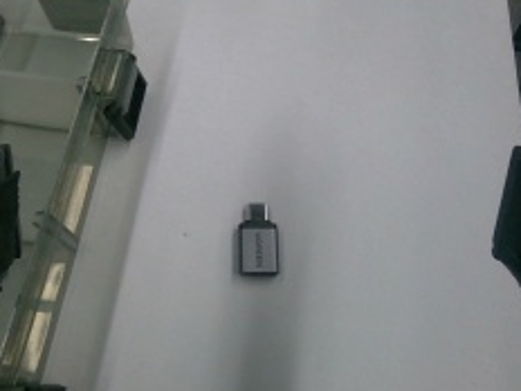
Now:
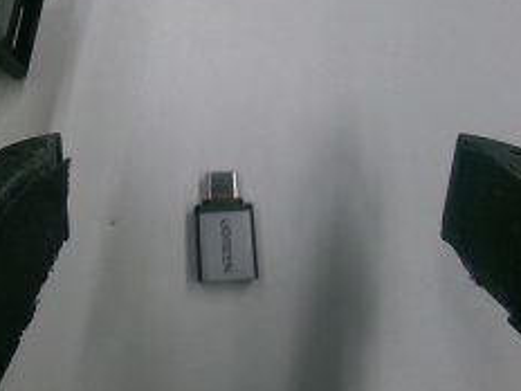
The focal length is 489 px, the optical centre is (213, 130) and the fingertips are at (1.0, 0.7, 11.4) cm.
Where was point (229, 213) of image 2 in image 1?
[261, 230]
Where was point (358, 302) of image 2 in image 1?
[346, 292]
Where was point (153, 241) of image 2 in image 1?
[211, 246]
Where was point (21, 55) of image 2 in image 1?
[132, 123]
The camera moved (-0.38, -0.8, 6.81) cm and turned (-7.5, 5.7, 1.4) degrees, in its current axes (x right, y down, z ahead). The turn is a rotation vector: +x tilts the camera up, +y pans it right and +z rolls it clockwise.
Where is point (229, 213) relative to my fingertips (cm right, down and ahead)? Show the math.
In image 1: (261, 230)
Lens distortion: small
With the camera's turn undone = (261, 230) rotated by (7.5, -5.7, -1.4) degrees = (213, 164)
Parallax in y = 164 - 213 = -49 px
Pixels from centre = 164 - 130 = 34 px
Depth = (focal length · move down - pixels from centre · move ahead) / parallax = (489 · (-0.8) - 34 · 6.81) / (-49) = (-391.2 - 231.54) / (-49) = -622.74 / (-49) = 12.7 cm
Right of the camera = (x - centre x) · depth / focal length = (229 - 213) · 12.7 / 489 = 0.4 cm
Down from the camera = (y - centre y) · depth / focal length = (213 - 130) · 12.7 / 489 = 2.2 cm
From the fingertips = (right, down, depth) - fingertips = (0.4, 2.2, 12.7) - (1.0, 0.7, 11.4) = (-0.6, 1.5, 1.3) cm
Between the fingers? maybe
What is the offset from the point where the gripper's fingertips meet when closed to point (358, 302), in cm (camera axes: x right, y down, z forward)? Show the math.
In image 1: (346, 292)
Lens distortion: small
With the camera's turn undone = (346, 292) rotated by (7.5, -5.7, -1.4) degrees = (294, 218)
Parallax in y = 218 - 302 = -84 px
Pixels from centre = 218 - 130 = 88 px
Depth = (focal length · move down - pixels from centre · move ahead) / parallax = (489 · (-0.8) - 88 · 6.81) / (-84) = (-391.2 - 599.28) / (-84) = -990.48 / (-84) = 11.8 cm
Right of the camera = (x - centre x) · depth / focal length = (358 - 213) · 11.8 / 489 = 3.5 cm
Down from the camera = (y - centre y) · depth / focal length = (302 - 130) · 11.8 / 489 = 4.2 cm
From the fingertips = (right, down, depth) - fingertips = (3.5, 4.2, 11.8) - (1.0, 0.7, 11.4) = (2.5, 3.5, 0.4) cm
Between the fingers? no
